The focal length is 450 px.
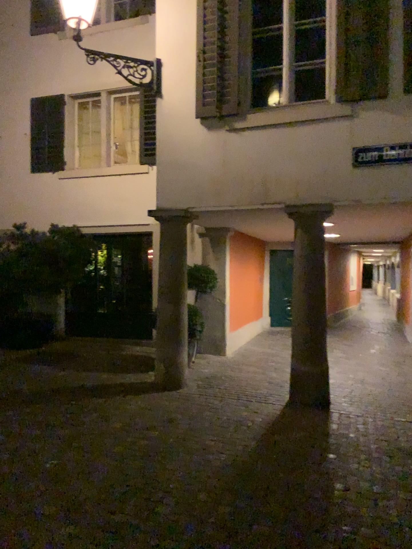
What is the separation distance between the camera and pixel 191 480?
321cm

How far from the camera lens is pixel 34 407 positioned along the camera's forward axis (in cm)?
455

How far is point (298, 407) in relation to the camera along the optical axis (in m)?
4.73

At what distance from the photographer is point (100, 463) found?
3.44 meters

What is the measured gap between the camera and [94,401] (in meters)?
4.87

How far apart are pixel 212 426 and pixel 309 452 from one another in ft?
3.05

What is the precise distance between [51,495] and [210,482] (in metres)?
1.06

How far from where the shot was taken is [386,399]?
4926 millimetres

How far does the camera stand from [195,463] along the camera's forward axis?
348 centimetres

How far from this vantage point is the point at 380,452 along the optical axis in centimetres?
373

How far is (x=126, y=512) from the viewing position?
2.80 m

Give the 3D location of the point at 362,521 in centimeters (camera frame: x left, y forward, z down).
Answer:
(-97, 278, 155)

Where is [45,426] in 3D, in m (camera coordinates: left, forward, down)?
(1.45, 4.11, 1.43)

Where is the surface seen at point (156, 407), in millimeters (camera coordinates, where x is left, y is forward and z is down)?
(507, 4738, 1454)
